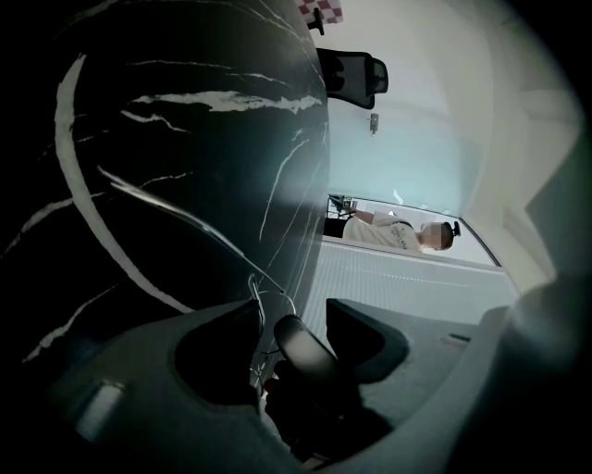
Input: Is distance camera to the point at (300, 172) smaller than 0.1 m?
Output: No.
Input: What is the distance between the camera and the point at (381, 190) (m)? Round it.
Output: Roughly 1.50 m from the viewpoint.
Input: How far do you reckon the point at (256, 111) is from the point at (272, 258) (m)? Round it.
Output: roughly 0.15 m
